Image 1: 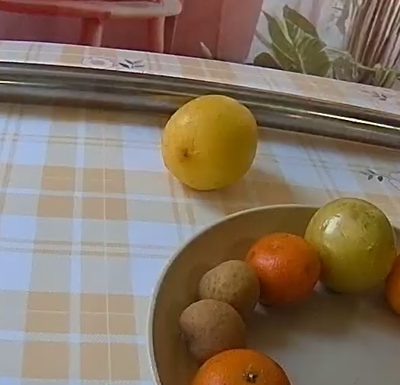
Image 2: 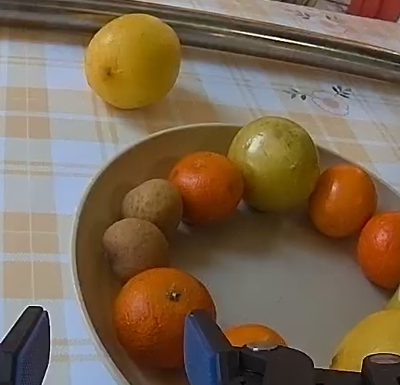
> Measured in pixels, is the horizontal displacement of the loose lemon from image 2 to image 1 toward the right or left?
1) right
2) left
1
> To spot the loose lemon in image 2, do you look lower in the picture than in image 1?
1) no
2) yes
1
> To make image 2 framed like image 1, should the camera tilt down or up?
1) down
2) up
2
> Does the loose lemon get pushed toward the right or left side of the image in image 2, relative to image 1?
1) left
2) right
1
